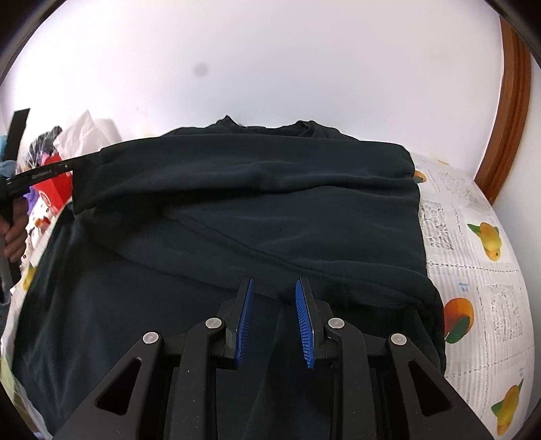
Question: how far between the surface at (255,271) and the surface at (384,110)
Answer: 35.8 cm.

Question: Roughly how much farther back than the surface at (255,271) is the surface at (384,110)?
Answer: 14.1 cm.

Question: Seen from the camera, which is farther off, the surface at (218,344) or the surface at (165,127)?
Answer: The surface at (165,127).

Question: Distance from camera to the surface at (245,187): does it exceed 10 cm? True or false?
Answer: True.

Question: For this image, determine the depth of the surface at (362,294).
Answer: 13.8 cm.

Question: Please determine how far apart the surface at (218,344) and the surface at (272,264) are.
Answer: 10.0 cm.

